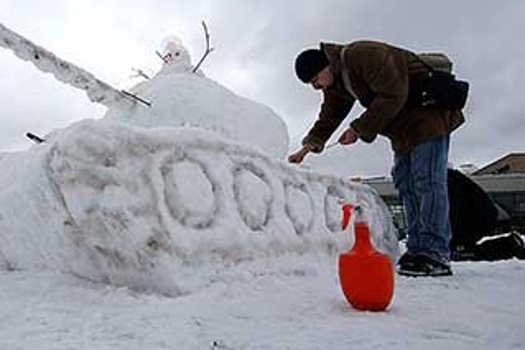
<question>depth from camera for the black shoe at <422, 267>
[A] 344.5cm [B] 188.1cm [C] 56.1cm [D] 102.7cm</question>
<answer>[A] 344.5cm</answer>
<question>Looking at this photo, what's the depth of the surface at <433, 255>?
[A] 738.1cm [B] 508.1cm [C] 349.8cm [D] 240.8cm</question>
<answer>[C] 349.8cm</answer>
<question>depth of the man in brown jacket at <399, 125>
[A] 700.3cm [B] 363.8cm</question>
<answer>[B] 363.8cm</answer>
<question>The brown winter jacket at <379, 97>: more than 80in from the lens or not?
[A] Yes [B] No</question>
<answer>[A] Yes</answer>
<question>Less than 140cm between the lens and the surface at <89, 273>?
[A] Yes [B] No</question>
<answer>[B] No</answer>
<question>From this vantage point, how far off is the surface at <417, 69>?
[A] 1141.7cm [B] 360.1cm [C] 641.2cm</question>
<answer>[B] 360.1cm</answer>
